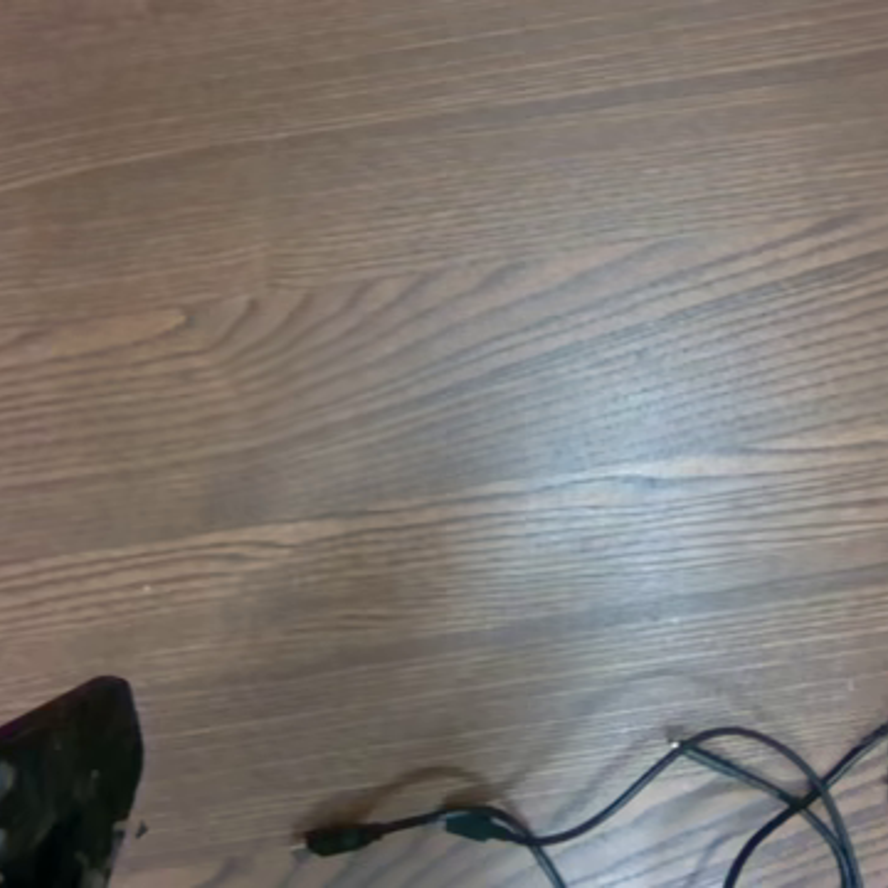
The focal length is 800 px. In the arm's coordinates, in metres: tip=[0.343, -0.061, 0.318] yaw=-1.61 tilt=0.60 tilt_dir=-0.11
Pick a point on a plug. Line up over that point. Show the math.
Plug: pixel (336, 837)
Spot straight below the gripper: (498, 601)
Offset right in the image ≈ -0.080 m
Offset up in the image ≈ -0.118 m
Image right, in the arm's axes = (cos(yaw), sin(yaw)) = (cos(-1.61), sin(-1.61)) = (-0.039, -0.999)
Image up, in the arm's axes = (-sin(yaw), cos(yaw)) = (0.999, -0.039)
Move = offset right · image right + offset up · image up = -0.080 · (-0.039, -0.999) + (-0.118) · (0.999, -0.039) = (-0.115, 0.085) m
New position = tip + move = (0.343, -0.061) + (-0.115, 0.085) = (0.228, 0.024) m
Length of the move = √((-0.115)² + 0.085²) = 0.143 m
Lined up to begin with (within 0.02 m)? 0.143 ≥ 0.02, so no
